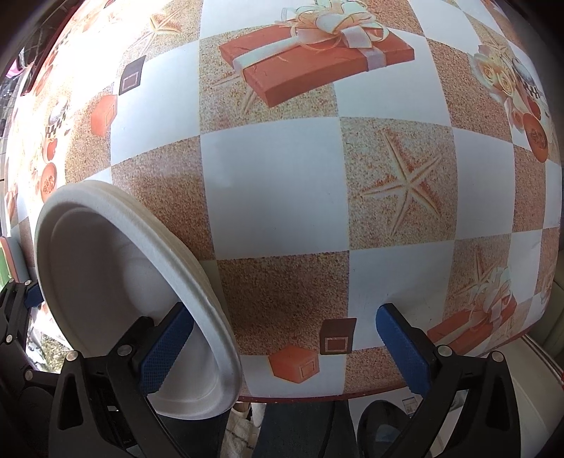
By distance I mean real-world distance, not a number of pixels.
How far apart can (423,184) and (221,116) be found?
0.317 ft

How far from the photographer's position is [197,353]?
106mm

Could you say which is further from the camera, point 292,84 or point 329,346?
point 329,346

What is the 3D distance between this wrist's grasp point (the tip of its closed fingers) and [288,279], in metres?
0.035

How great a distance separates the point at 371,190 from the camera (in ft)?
0.286

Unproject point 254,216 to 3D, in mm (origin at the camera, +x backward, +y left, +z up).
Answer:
(-93, 12, 10)

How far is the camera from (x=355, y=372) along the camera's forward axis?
11.4 centimetres

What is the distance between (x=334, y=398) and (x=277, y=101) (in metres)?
0.181

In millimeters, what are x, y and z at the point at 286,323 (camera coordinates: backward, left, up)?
(-107, -2, -42)

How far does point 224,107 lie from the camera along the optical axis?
0.267 ft

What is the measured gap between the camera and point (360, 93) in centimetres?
7.6

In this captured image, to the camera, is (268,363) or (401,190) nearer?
(401,190)

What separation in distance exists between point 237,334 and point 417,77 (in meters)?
0.167

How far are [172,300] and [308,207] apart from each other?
8.6 centimetres

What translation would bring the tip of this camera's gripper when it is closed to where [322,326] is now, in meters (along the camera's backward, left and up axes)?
(0.023, -0.020, -0.008)

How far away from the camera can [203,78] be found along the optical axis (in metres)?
0.077

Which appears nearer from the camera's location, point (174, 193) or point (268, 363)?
point (174, 193)

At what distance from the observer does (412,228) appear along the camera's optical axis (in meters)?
0.090

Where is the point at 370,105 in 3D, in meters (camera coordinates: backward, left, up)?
(-0.077, -0.039, 0.060)

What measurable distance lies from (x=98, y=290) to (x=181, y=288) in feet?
0.336

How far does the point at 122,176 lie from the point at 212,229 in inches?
2.48

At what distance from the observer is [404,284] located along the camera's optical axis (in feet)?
0.320

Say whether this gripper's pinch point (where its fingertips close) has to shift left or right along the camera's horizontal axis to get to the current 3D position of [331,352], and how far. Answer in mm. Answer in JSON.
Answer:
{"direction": "right", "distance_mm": 27}

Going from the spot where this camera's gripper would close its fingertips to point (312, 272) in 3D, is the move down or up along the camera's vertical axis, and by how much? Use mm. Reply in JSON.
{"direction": "up", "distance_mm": 22}

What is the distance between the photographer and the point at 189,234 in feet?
0.319
